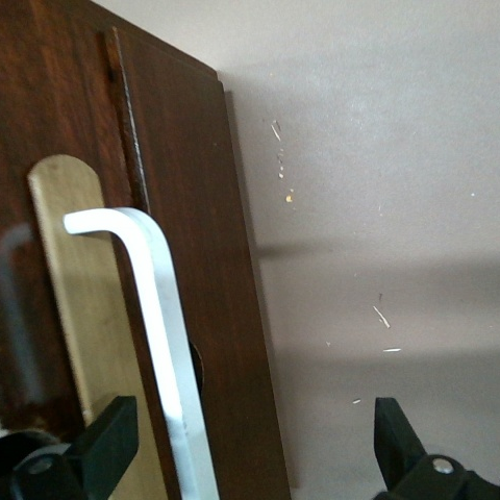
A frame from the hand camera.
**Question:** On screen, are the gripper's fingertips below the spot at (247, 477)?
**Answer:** no

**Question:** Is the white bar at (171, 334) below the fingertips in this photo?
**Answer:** no

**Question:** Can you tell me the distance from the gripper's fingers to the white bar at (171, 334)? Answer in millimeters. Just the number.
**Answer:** 52

